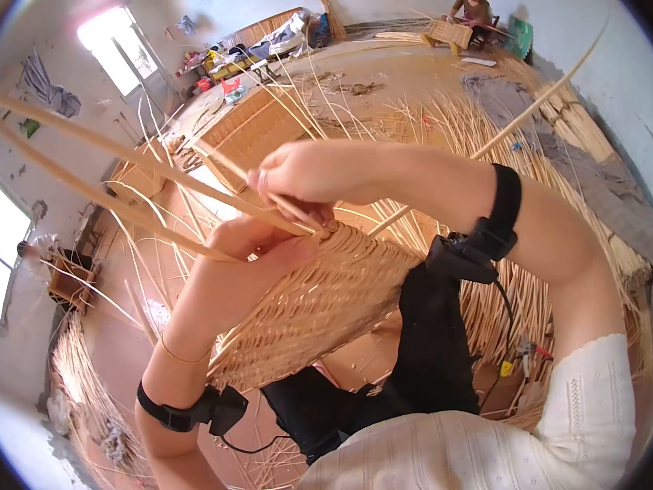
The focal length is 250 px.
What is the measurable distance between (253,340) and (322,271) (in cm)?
11.1

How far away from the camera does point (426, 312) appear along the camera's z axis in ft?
1.459

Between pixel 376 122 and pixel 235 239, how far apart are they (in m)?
1.679

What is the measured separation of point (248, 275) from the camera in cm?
15.6

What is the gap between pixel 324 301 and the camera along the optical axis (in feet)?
0.994

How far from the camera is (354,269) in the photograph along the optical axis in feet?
0.950

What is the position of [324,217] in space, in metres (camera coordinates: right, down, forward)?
(-0.002, -0.024, 0.214)

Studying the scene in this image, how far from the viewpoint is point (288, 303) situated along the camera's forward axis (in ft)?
0.806

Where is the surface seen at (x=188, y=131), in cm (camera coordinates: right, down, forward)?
(-183.1, -149.2, 269.8)

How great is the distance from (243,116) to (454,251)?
73.97 inches

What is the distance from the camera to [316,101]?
198.7 centimetres

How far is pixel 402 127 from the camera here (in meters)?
1.471

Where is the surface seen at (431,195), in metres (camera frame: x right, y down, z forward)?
(0.077, -0.036, 0.171)

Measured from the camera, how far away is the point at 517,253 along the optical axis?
15.3 cm

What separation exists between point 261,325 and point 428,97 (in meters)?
2.037

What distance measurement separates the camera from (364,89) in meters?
1.866
